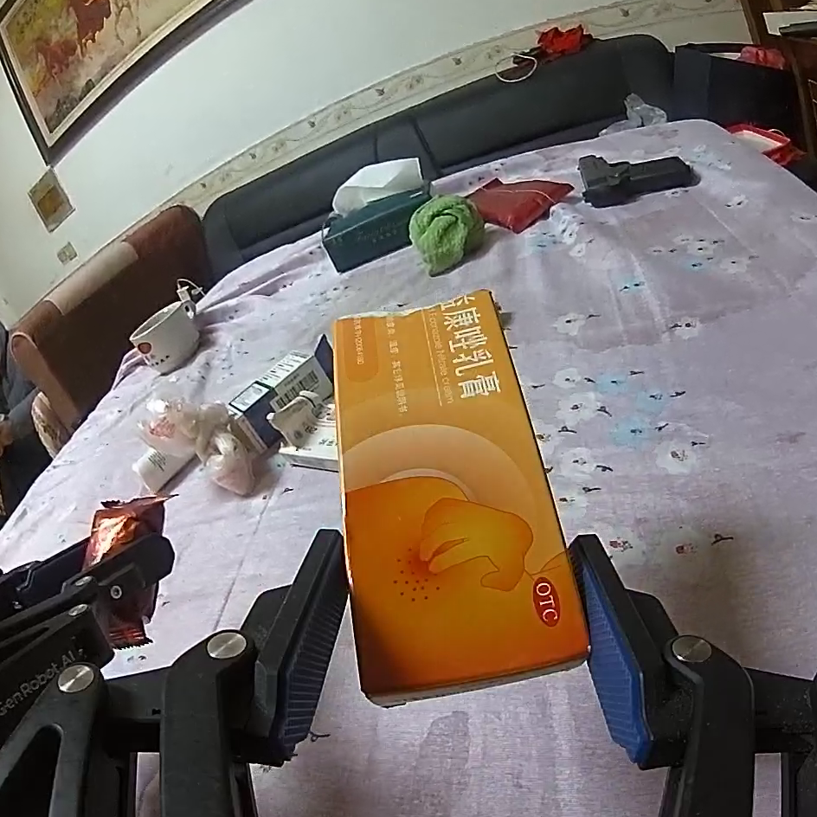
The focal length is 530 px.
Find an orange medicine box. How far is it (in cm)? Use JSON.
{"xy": [461, 584], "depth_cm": 10.2}
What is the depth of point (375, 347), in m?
0.138
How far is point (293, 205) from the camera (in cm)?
169.1
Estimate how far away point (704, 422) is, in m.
0.229
